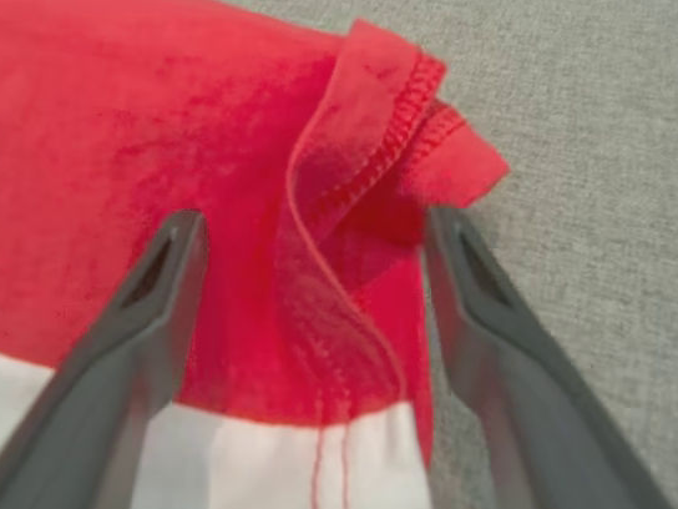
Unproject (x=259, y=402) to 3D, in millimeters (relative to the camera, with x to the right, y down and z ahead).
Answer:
(-14, 25, 107)

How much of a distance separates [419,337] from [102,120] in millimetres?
70

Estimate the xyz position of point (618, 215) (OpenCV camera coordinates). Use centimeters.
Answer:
(6.1, -0.9, 13.9)

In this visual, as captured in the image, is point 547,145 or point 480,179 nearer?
point 480,179

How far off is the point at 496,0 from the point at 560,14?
0.019 metres

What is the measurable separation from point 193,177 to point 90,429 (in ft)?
0.175

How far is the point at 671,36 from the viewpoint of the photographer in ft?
0.570

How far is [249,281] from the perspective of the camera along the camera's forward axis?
113 mm

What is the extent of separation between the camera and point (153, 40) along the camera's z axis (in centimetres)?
10.9

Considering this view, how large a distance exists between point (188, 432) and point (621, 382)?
7.7cm

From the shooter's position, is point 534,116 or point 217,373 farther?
point 534,116

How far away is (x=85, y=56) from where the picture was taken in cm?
10.7

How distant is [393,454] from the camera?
103 mm

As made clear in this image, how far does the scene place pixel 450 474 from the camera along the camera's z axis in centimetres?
11.2

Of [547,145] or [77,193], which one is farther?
[547,145]

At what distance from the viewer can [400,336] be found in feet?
0.384

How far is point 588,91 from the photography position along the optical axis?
0.161 m

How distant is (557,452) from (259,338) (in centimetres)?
5.5

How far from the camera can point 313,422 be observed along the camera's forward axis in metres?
0.106

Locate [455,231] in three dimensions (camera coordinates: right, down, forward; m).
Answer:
(0.019, -0.004, 0.101)

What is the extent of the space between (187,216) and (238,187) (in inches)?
0.59
